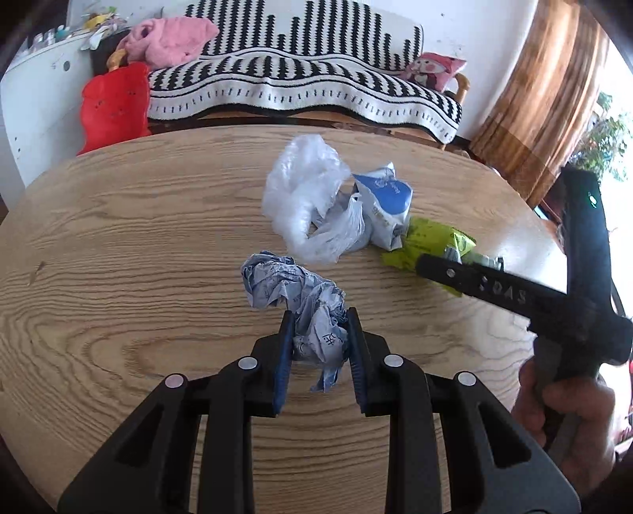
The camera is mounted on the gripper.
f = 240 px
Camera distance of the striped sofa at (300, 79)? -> The camera sees the striped sofa at (300, 79) at a depth of 725 millimeters.
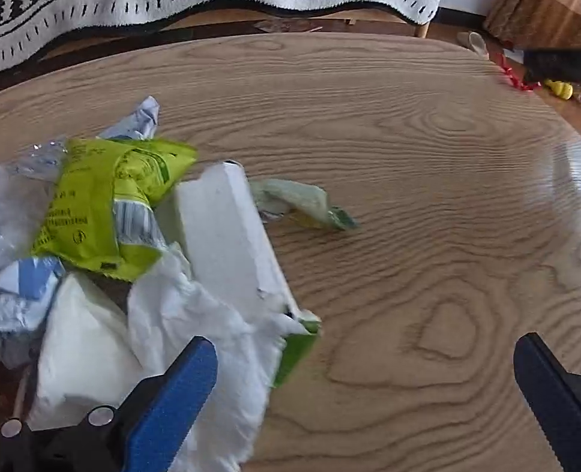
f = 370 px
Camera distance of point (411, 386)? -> The camera sees point (411, 386) at a depth of 170 millimeters.
